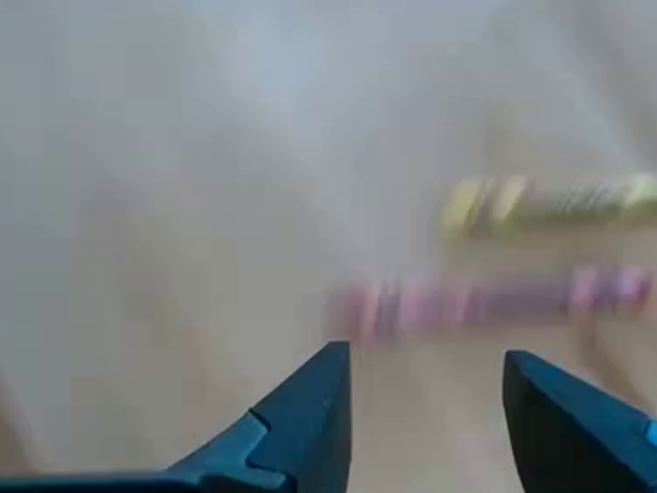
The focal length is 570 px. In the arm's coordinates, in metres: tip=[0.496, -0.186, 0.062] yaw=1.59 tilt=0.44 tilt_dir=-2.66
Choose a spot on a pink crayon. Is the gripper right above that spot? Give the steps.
Pink crayon: at (500, 299)
Going straight down, the gripper lands at: (465, 343)
Offset right in the image ≈ 0.010 m
Offset up in the image ≈ 0.014 m
Image right, in the arm's axes = (cos(yaw), sin(yaw)) = (cos(1.59), sin(1.59)) = (-0.019, 1.000)
Image up, in the arm's axes = (-sin(yaw), cos(yaw)) = (-1.000, -0.019)
Move = offset right × image right + offset up × image up = 0.010 × (-0.019, 1.000) + 0.014 × (-1.000, -0.019) = (-0.014, 0.010) m
Target = tip + move = (0.496, -0.186) + (-0.014, 0.010) = (0.482, -0.176) m
Length of the move = √((-0.014)² + 0.010²) = 0.017 m
Lined up (within 0.02 m)? 0.017 < 0.02, so yes
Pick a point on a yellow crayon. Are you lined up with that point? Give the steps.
Yellow crayon: at (622, 200)
Going straight down, the gripper lands at: (465, 343)
Offset right in the image ≈ 0.044 m
Offset up in the image ≈ 0.042 m
Image right, in the arm's axes = (cos(yaw), sin(yaw)) = (cos(1.59), sin(1.59)) = (-0.019, 1.000)
Image up, in the arm's axes = (-sin(yaw), cos(yaw)) = (-1.000, -0.019)
Move = offset right × image right + offset up × image up = 0.044 × (-0.019, 1.000) + 0.042 × (-1.000, -0.019) = (-0.043, 0.043) m
Target = tip + move = (0.496, -0.186) + (-0.043, 0.043) = (0.453, -0.143) m
Length of the move = √((-0.043)² + 0.043²) = 0.061 m
Lined up (within 0.02 m)? 0.061 ≥ 0.02, so no
